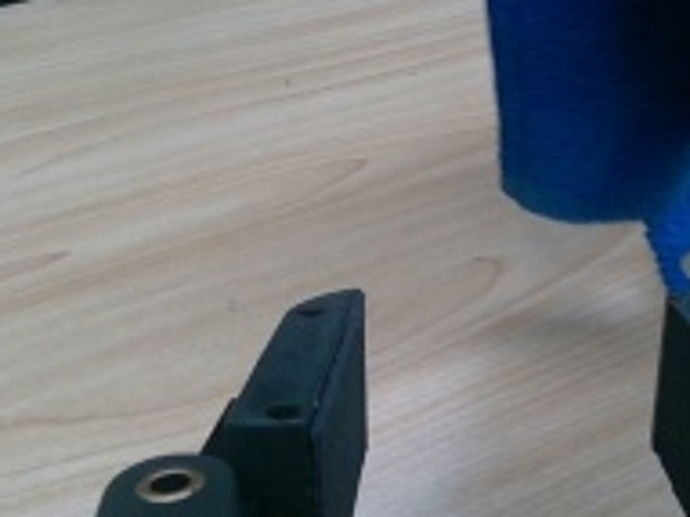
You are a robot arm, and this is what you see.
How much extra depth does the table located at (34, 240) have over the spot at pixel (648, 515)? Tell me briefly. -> By about 8.9 centimetres.
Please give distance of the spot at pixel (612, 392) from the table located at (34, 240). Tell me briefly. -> Roughly 18.0 centimetres in a straight line.
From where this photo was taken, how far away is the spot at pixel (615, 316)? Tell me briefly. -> Looks like 21.1 centimetres.
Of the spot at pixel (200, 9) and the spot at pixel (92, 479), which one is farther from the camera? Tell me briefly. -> Looks like the spot at pixel (200, 9).
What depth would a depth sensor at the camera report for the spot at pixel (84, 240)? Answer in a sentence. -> The spot at pixel (84, 240) sits about 25.5 centimetres away.
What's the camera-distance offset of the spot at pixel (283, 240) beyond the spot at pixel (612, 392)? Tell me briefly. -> Close to 5.4 centimetres.
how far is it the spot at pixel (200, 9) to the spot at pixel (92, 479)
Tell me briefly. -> About 23.4 centimetres.
